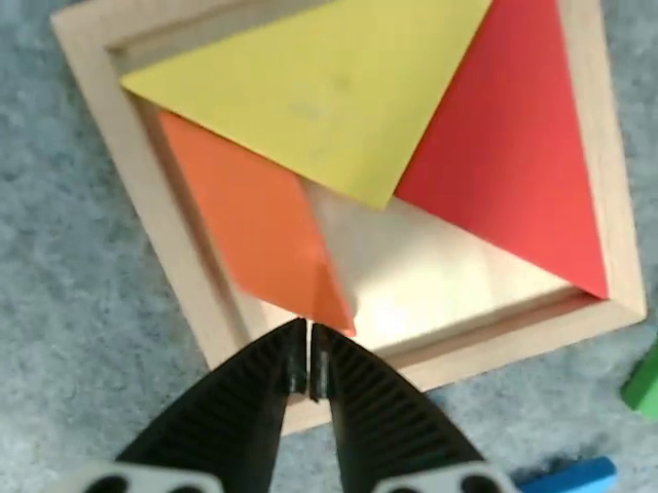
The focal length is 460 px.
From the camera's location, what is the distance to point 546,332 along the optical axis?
5.12 inches

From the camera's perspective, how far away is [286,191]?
0.114 metres

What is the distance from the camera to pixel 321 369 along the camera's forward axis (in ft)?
0.360

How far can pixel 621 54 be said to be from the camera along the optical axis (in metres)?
0.119

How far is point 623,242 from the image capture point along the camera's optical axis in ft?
0.407

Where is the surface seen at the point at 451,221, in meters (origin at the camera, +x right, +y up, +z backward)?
(0.028, 0.007, -0.118)

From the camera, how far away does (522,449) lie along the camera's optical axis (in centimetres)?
15.1

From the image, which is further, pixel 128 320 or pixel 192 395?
pixel 128 320

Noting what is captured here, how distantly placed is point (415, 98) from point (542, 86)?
3.1 cm

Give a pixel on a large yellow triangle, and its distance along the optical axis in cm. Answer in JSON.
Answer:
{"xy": [329, 86], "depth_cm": 10.7}

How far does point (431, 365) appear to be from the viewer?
0.131 meters

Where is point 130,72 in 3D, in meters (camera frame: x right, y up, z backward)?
(-0.048, 0.040, -0.106)

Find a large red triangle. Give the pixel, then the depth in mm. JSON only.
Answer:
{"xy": [514, 154], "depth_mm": 115}

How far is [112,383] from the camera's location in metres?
0.136

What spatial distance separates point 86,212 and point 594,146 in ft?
0.430

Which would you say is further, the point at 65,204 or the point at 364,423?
the point at 65,204

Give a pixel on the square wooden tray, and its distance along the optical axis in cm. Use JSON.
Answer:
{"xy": [607, 248], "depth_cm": 12.4}

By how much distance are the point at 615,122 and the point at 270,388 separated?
0.341ft

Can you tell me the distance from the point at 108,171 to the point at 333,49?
0.065 m
